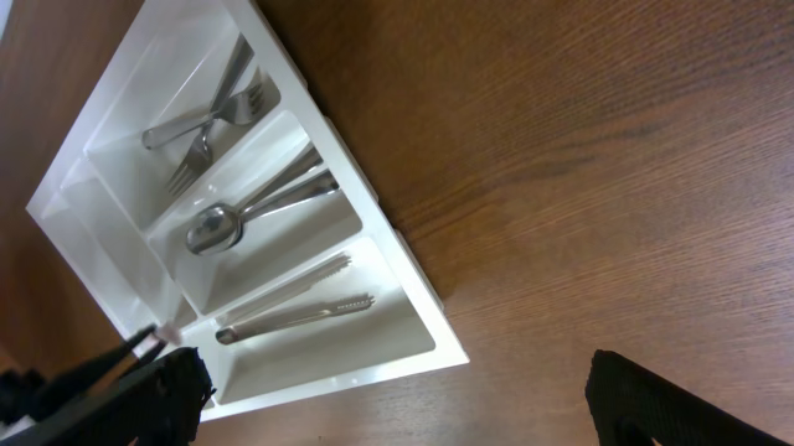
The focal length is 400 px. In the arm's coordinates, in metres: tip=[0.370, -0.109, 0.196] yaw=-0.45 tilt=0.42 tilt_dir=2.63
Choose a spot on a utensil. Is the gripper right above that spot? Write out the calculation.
Utensil: pixel (268, 322)
Where the gripper would land: (521, 164)
Offset right in the image ≈ -0.237 m
Offset up in the image ≈ -0.200 m
Image right, in the arm's axes = (cos(yaw), sin(yaw)) = (cos(-0.45), sin(-0.45)) = (0.900, -0.435)
Image up, in the arm's axes = (-sin(yaw), cos(yaw)) = (0.435, 0.900)
Move = offset right × image right + offset up × image up = -0.237 × (0.900, -0.435) + (-0.200) × (0.435, 0.900) = (-0.300, -0.077) m
Goal = tip + move = (0.370, -0.109) + (-0.300, -0.077) = (0.070, -0.186) m
Length of the move = √((-0.300)² + (-0.077)²) = 0.310 m
Lined up (within 0.02 m)? 0.310 ≥ 0.02, so no
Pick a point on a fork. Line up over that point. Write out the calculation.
Fork: pixel (241, 107)
Where the gripper would land: (521, 164)
Offset right in the image ≈ -0.225 m
Offset up in the image ≈ 0.026 m
Image right, in the arm's axes = (cos(yaw), sin(yaw)) = (cos(-0.45), sin(-0.45)) = (0.900, -0.435)
Image up, in the arm's axes = (-sin(yaw), cos(yaw)) = (0.435, 0.900)
Move = offset right × image right + offset up × image up = -0.225 × (0.900, -0.435) + 0.026 × (0.435, 0.900) = (-0.191, 0.121) m
Goal = tip + move = (0.370, -0.109) + (-0.191, 0.121) = (0.179, 0.012) m
Length of the move = √((-0.191)² + 0.121²) = 0.226 m
Lined up to begin with (within 0.02 m)? 0.226 ≥ 0.02, so no
